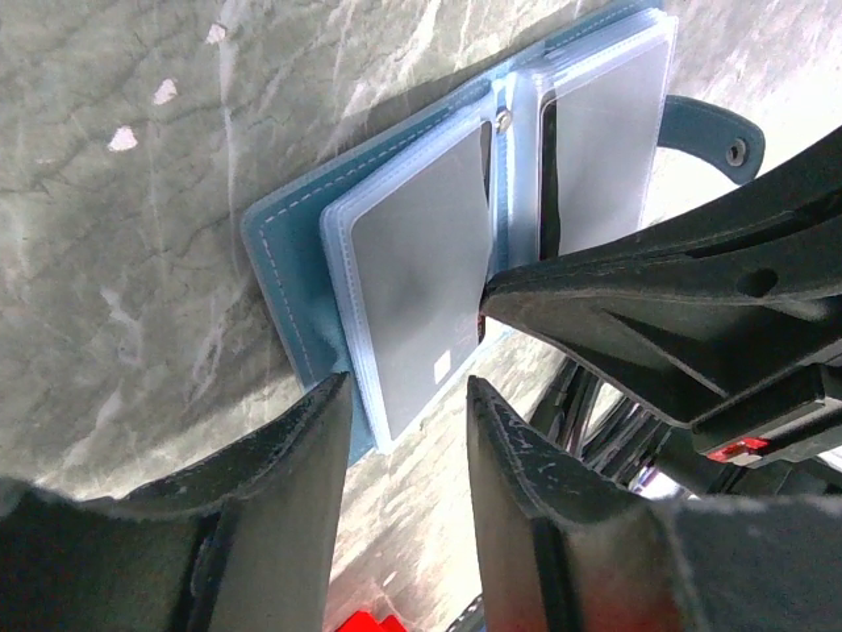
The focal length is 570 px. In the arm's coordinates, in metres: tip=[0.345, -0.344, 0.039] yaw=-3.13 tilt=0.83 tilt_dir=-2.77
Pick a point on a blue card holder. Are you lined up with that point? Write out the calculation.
Blue card holder: at (705, 131)
Spot straight below the gripper: (381, 367)
Error right in the image ≈ 0.129 m
Error up in the image ≈ 0.042 m
Image right, in the arm's axes = (cos(yaw), sin(yaw)) = (cos(-3.13), sin(-3.13)) = (-1.000, -0.012)
Image up, in the arm's axes = (-sin(yaw), cos(yaw)) = (0.012, -1.000)
Move = error right · image right + error up · image up = 0.129 · (-1.000, -0.012) + 0.042 · (0.012, -1.000) = (-0.128, -0.044) m
Target = tip + move = (0.345, -0.344) + (-0.128, -0.044) = (0.217, -0.388) m
Distance to move = √((-0.128)² + (-0.044)²) = 0.135 m
Lined up (within 0.02 m)? 0.135 ≥ 0.02, so no
